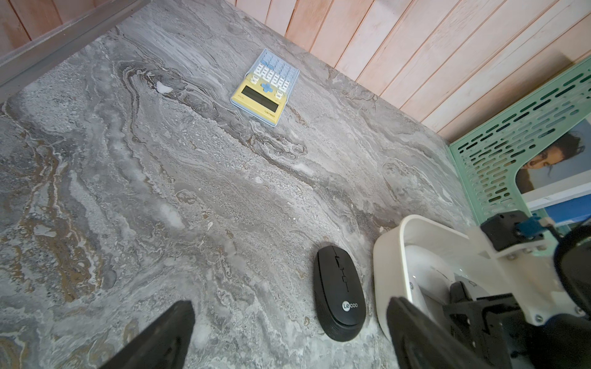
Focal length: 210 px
the black mouse at pixel [339, 297] physical width (inches): 2.2
